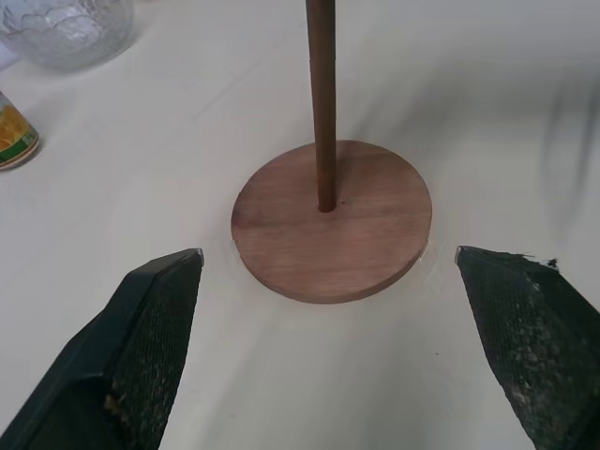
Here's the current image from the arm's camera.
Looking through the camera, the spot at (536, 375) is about 7 cm away.
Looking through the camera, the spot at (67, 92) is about 44 cm away.
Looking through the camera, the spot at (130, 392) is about 6 cm away.
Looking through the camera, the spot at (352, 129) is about 31 cm away.
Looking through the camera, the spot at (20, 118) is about 36 cm away.
